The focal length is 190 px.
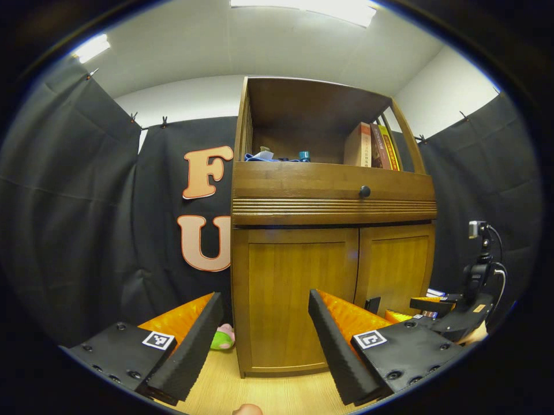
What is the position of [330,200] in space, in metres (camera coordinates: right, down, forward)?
(0.121, -0.017, 0.402)

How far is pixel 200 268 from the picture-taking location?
2.920ft

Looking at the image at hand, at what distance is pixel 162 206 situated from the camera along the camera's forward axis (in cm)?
91.3

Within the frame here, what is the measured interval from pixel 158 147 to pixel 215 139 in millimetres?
396

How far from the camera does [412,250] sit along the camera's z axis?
0.420m

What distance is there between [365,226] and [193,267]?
0.883 metres

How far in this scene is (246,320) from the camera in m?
0.359

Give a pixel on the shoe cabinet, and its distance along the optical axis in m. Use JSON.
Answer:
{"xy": [334, 207], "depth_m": 0.400}

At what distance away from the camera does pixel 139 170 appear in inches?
34.51

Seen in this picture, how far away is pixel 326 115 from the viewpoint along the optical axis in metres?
0.780

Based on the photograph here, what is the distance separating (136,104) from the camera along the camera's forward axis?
115.7cm

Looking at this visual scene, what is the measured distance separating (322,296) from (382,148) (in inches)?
28.00

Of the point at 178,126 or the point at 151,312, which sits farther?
the point at 178,126

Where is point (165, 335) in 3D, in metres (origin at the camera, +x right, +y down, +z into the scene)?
(-0.055, 0.075, 0.060)

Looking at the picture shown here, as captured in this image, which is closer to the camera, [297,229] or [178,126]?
[297,229]

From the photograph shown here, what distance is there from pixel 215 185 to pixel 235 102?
86.0cm

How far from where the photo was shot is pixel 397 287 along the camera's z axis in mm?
401

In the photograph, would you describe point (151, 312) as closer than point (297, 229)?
No
